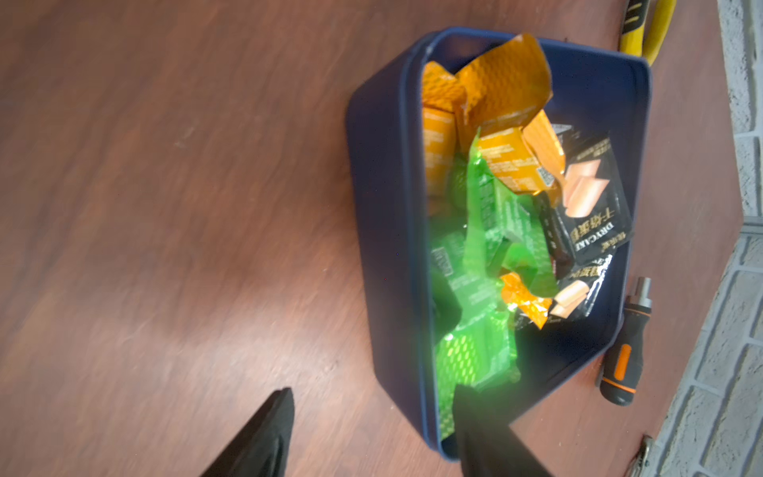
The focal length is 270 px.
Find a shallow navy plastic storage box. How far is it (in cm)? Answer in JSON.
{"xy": [602, 82], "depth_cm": 17.2}
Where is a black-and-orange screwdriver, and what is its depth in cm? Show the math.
Position in the image: (624, 358)
Opposite edges: (613, 402), (644, 277)
Span in the image = sqrt((644 - 613)^2 + (402 - 277)^2) = 129 px
Real span: about 16.3 cm
Distance = focal length * real span / span in the image = 270 * 16.3 / 129 = 34.1 cm
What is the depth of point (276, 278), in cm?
13.5
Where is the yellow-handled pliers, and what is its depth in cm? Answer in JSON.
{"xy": [634, 45], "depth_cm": 23.8}
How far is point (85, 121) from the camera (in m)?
0.09
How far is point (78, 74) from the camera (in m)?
0.09
